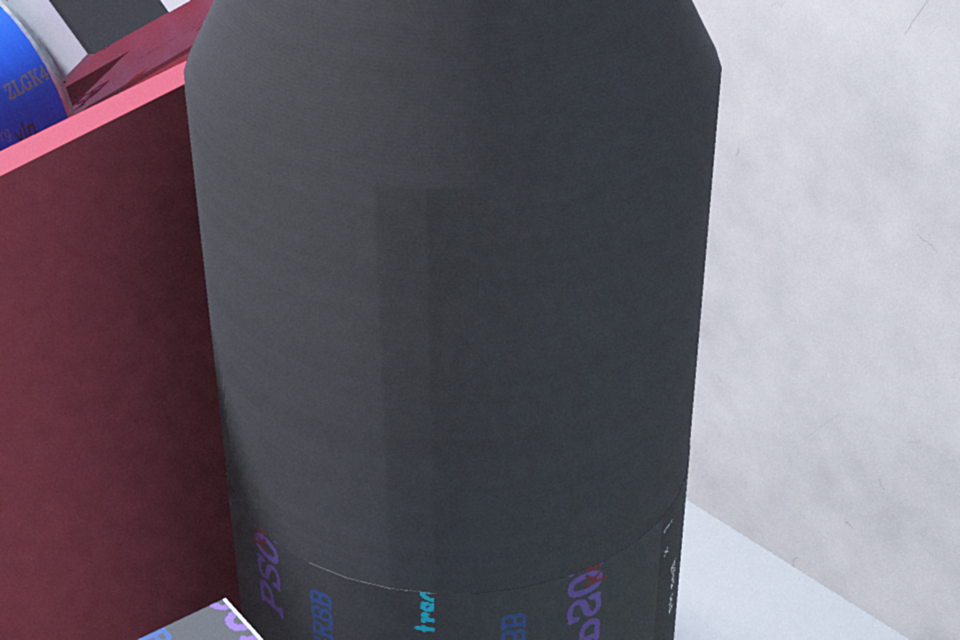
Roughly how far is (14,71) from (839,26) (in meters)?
0.48

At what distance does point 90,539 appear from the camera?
313mm

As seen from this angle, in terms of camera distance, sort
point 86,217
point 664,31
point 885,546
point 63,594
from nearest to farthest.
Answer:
point 664,31, point 86,217, point 63,594, point 885,546

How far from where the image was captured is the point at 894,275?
77.8cm

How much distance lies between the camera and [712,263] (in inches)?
34.18

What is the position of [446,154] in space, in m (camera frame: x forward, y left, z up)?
(0.236, 0.005, 0.024)

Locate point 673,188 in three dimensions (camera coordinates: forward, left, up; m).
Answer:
(0.255, -0.030, 0.020)

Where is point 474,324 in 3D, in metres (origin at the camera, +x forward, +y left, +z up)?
(0.249, 0.001, -0.001)

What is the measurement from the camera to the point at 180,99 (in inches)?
11.61

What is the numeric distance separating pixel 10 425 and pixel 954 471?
599 mm

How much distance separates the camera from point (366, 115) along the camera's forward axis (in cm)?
23.7

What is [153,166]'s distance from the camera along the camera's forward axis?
295 millimetres

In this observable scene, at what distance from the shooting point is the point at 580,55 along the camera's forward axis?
23.9cm

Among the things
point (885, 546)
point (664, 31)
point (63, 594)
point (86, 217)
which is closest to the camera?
point (664, 31)

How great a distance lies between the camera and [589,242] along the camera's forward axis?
0.25m

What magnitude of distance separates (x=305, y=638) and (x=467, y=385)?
69 mm

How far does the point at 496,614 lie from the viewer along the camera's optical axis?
28.2cm

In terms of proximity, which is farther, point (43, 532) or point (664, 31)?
point (43, 532)

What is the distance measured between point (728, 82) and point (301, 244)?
0.59 meters

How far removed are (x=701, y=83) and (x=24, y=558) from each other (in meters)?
0.15

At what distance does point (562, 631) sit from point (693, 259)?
70mm

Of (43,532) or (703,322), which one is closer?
(43,532)

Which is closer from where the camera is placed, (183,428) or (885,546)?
(183,428)
